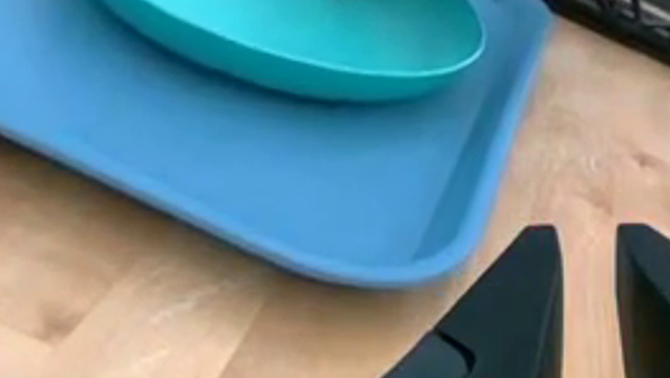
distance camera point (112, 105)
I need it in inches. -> Its depth is about 17 inches.
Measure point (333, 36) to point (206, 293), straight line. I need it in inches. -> Just about 10 inches.
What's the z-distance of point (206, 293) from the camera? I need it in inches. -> 14 inches or so.
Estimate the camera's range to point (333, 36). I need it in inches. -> Roughly 22 inches.
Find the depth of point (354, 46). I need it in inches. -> I'd say 22 inches.
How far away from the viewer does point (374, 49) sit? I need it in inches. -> The depth is 22 inches.
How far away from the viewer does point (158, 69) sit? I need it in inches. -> 18 inches from the camera.
